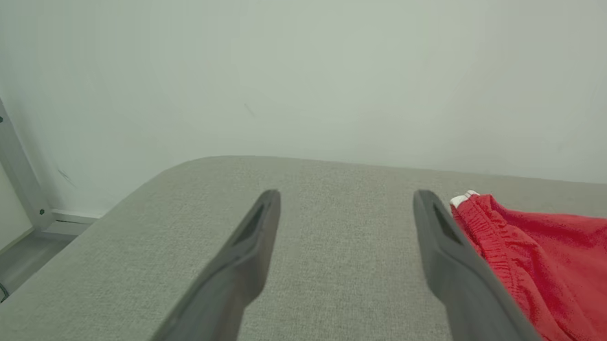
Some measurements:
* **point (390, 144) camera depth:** 580 millimeters
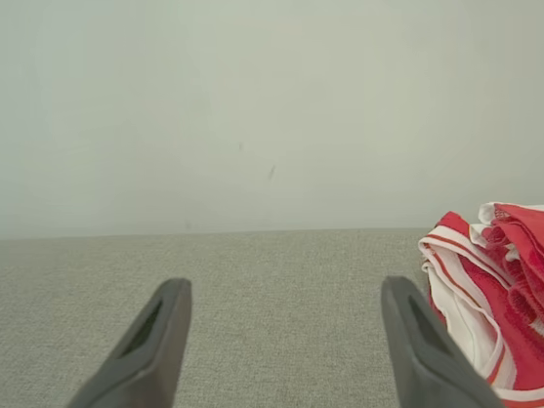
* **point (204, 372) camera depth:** 274 millimeters
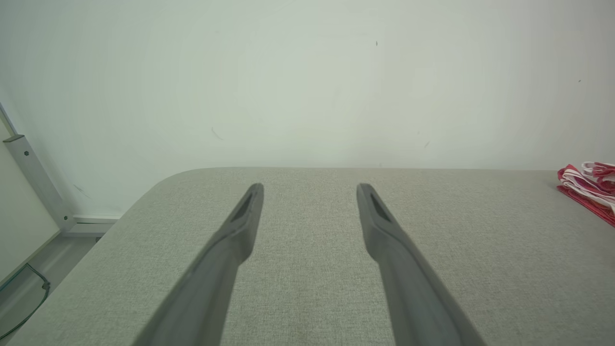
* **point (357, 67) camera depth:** 526 millimeters
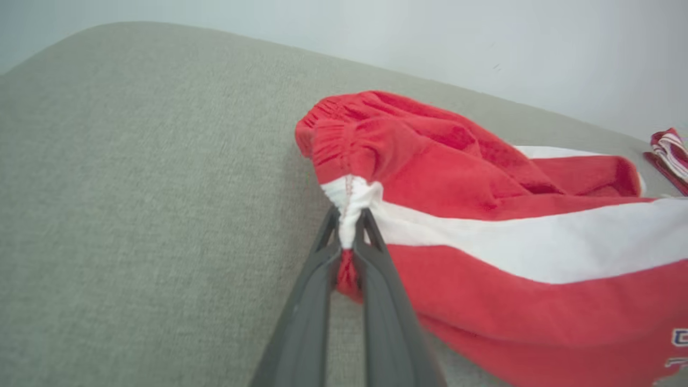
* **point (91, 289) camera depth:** 111 millimeters
